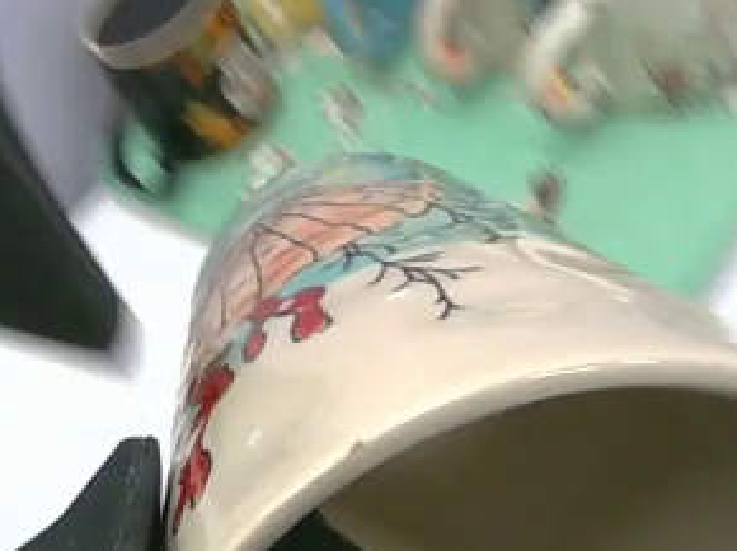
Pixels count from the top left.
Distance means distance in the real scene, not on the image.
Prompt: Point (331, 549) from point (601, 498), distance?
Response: ~88 millimeters

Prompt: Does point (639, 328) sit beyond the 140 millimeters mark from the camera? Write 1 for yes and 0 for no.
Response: 0

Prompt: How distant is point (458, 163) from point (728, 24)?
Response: Around 169 millimeters.

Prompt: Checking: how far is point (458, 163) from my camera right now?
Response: Roughly 663 millimeters.

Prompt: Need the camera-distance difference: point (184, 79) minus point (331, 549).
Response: Around 578 millimeters, I think.

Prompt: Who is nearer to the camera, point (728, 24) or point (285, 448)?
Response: point (285, 448)

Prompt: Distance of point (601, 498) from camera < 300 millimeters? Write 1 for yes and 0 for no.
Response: 1

